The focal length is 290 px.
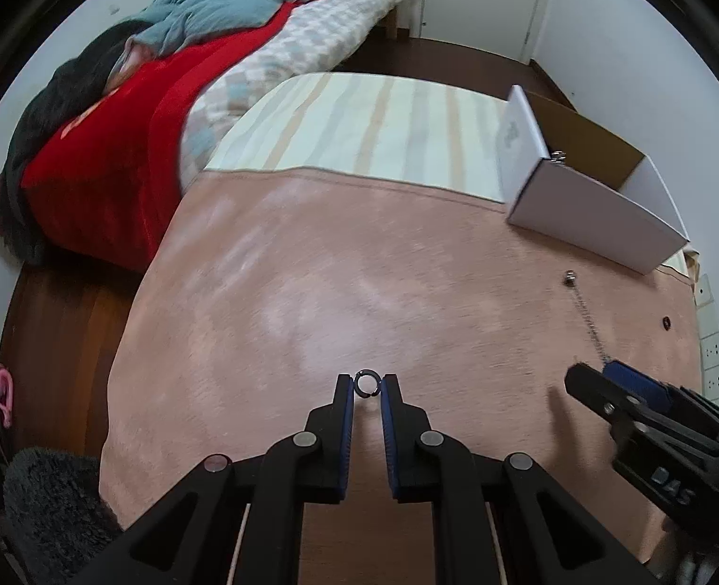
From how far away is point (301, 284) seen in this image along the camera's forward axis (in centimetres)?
18.3

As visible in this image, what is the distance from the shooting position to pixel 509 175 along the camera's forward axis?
7.85 inches

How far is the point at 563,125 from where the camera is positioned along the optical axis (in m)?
0.199

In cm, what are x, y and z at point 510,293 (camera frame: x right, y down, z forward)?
(10.3, 0.0, 17.9)

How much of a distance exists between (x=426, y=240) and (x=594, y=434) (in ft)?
0.619

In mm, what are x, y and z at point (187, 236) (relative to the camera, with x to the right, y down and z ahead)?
(-139, -47, 202)

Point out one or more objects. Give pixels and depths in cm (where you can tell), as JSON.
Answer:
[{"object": "striped cloth", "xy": [363, 127], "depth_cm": 25.2}, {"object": "pink cloth", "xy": [316, 293], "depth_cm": 18.0}, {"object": "red blanket", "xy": [112, 141]}, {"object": "small black ring", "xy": [366, 383]}]

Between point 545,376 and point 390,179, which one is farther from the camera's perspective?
point 390,179

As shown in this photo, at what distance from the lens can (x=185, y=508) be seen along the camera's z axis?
0.151 ft

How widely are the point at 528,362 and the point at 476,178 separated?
0.518 feet

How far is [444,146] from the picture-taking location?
0.241 metres

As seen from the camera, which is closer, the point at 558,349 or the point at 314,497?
the point at 314,497

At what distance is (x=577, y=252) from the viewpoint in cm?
19.4

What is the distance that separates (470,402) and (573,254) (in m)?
0.156

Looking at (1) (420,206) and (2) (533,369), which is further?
(1) (420,206)

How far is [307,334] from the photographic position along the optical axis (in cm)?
17.0

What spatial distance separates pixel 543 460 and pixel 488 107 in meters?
0.369

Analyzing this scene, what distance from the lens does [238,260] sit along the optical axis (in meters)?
0.191
